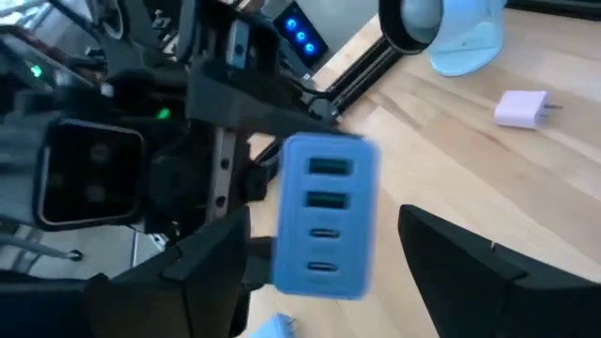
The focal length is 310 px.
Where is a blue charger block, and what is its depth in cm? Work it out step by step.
Position in the image: (331, 163)
Endpoints: (320, 296), (332, 135)
Size in the image = sqrt((332 - 320)^2 + (296 - 135)^2) = 161 px
Actual size ≈ 4.8 cm
Depth = focal length * actual size / size in the image = 310 * 4.8 / 161 = 9.2 cm
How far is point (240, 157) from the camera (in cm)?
17.5
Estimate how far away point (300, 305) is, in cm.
43.7
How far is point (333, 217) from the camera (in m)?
0.089
